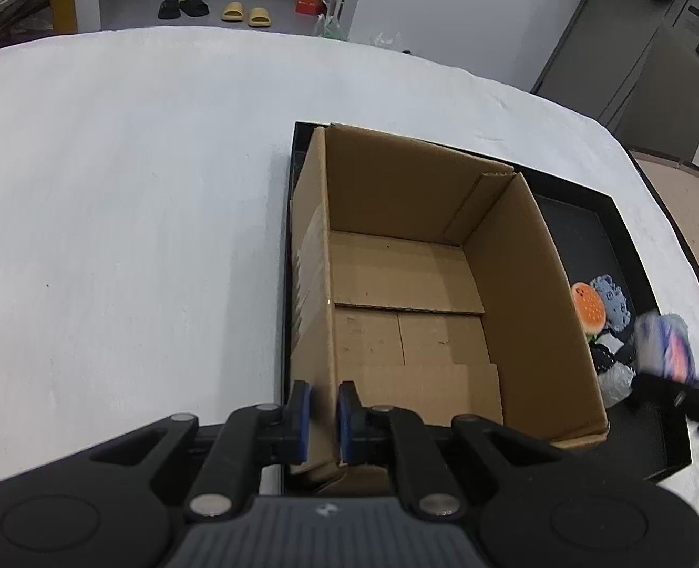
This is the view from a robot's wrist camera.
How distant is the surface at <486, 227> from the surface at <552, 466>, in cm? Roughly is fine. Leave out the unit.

23

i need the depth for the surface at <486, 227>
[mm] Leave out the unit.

271

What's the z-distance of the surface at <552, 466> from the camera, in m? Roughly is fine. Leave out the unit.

0.06

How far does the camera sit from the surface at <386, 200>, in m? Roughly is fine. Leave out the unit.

0.25

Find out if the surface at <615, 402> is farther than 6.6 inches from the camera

Yes.

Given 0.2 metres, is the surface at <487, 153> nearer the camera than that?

No.

